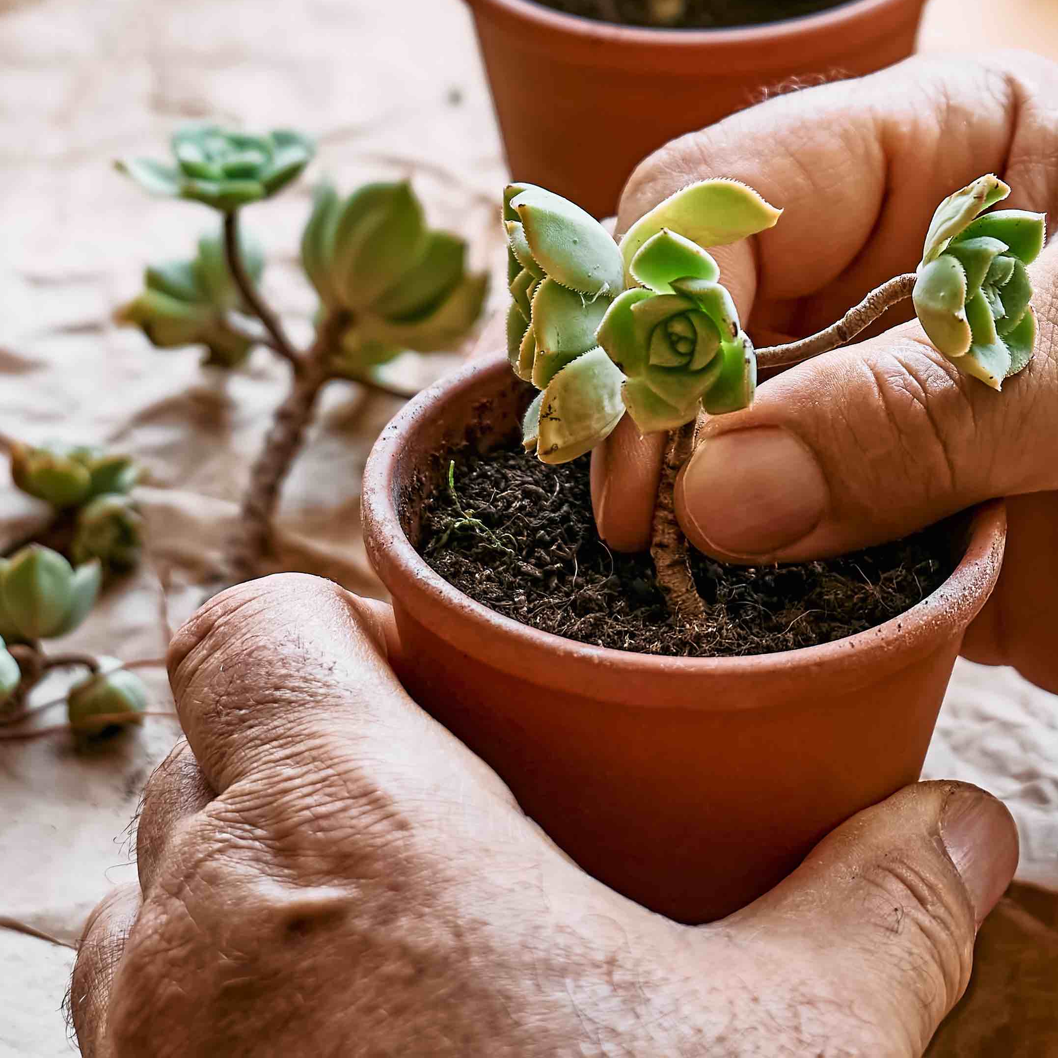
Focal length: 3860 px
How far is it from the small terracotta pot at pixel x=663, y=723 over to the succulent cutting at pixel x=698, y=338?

5.8 centimeters

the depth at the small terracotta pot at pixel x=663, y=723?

54.2 centimeters

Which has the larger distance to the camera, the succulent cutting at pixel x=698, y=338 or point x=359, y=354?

Point x=359, y=354

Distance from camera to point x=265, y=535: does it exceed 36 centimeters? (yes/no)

Yes

